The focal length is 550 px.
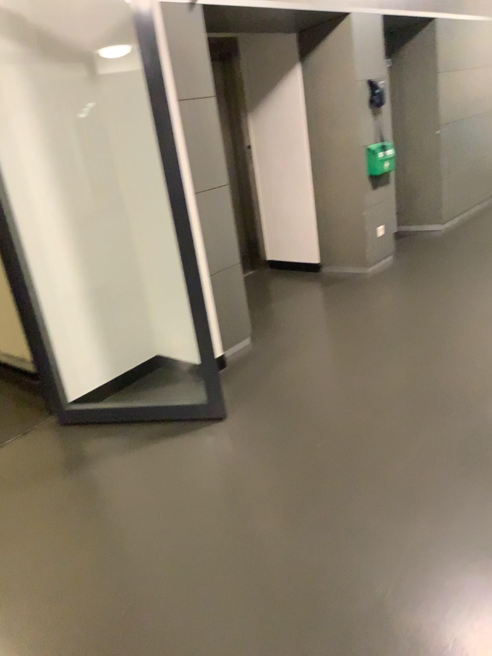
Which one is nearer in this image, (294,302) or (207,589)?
(207,589)

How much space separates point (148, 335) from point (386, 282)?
6.88ft

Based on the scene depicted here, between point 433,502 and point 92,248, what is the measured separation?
224cm

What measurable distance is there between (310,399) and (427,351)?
2.69 ft

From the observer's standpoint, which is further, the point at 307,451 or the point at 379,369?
the point at 379,369

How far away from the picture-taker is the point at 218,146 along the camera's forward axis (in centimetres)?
340

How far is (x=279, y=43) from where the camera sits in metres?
4.69

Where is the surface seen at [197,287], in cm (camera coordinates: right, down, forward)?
(-24, -17, 276)

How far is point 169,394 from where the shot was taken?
324cm

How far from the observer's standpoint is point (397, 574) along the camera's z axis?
5.78 ft

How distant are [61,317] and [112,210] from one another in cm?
71

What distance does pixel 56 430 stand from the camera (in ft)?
9.90

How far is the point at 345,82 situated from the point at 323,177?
0.79 metres

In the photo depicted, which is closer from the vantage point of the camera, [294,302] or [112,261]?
[112,261]

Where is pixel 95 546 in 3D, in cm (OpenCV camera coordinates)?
(-58, 87, 211)

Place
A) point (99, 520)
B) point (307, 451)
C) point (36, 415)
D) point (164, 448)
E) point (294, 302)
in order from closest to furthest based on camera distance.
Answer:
1. point (99, 520)
2. point (307, 451)
3. point (164, 448)
4. point (36, 415)
5. point (294, 302)

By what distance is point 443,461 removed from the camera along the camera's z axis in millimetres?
2258

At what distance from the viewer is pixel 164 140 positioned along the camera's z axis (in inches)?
103

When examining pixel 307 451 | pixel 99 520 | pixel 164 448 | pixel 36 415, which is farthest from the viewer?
pixel 36 415

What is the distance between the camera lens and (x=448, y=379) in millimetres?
2861

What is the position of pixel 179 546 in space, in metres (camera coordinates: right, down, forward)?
(-0.24, 0.84, 2.04)

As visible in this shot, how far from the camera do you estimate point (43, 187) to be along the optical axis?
2875mm

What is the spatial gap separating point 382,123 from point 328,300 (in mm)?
1593
